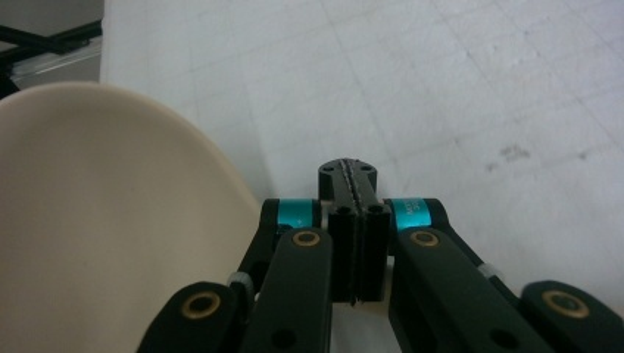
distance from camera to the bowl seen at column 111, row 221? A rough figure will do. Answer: ~11 cm
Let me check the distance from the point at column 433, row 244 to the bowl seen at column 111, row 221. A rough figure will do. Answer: ~10 cm
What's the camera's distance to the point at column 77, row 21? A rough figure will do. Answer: ~127 cm
